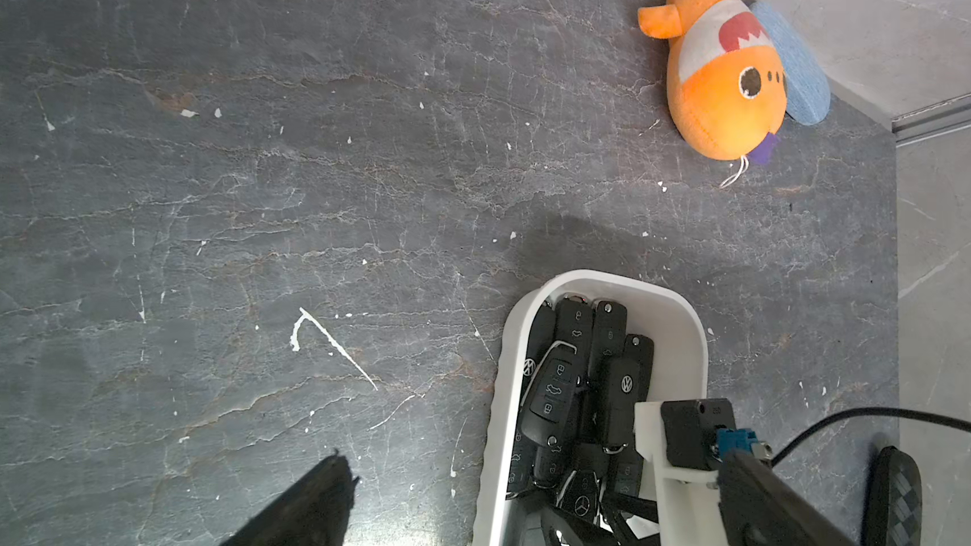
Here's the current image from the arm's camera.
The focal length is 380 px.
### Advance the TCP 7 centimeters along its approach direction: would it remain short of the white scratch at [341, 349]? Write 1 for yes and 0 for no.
1

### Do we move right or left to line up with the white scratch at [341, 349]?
Left

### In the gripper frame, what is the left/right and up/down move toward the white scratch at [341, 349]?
12.8 centimeters left, 7.2 centimeters down

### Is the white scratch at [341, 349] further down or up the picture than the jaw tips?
Up

